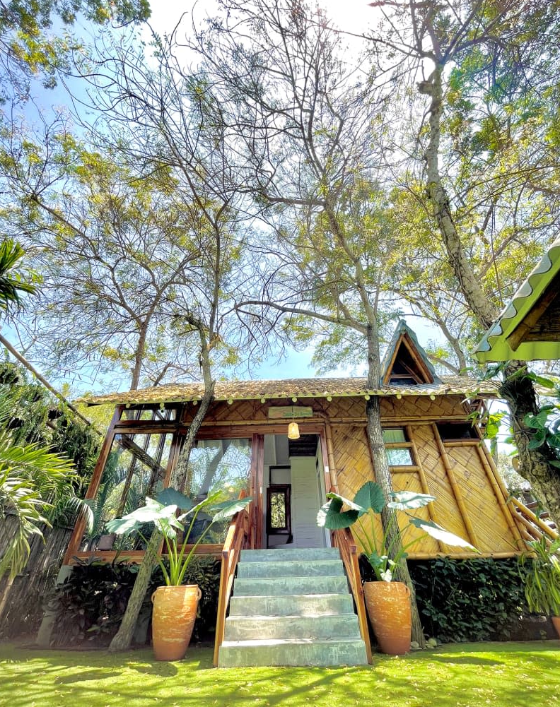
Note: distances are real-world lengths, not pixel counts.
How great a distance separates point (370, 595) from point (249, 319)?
17.4ft

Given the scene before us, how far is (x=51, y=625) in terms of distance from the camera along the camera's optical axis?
4.52 m

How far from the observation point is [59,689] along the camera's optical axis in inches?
98.2

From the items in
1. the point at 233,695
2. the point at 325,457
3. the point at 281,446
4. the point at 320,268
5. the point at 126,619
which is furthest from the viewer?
the point at 281,446

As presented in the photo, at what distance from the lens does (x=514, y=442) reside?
2768 mm

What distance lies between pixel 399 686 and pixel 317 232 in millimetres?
6842

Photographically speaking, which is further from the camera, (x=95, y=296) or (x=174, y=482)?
(x=95, y=296)

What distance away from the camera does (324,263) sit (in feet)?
23.7

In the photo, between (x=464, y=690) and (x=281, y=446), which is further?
(x=281, y=446)

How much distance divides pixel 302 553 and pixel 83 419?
4671mm

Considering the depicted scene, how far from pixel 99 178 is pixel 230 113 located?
3.01 meters

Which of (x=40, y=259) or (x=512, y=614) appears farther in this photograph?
(x=40, y=259)

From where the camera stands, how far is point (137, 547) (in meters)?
5.52

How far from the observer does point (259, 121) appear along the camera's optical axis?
217 inches

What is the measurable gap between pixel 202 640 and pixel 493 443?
14.6 ft

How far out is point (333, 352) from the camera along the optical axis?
11.6 m

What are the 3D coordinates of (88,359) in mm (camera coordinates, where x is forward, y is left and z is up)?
(7758, 4425, -129)

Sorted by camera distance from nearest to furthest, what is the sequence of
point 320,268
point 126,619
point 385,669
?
point 385,669, point 126,619, point 320,268

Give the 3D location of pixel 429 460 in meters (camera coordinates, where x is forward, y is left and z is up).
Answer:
(6.26, -2.80, -2.00)

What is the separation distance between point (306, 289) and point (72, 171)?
16.8 ft

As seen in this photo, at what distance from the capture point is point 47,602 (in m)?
4.62

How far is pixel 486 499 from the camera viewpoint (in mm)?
5936

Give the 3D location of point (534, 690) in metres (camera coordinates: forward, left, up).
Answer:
(2.36, -1.80, -2.38)
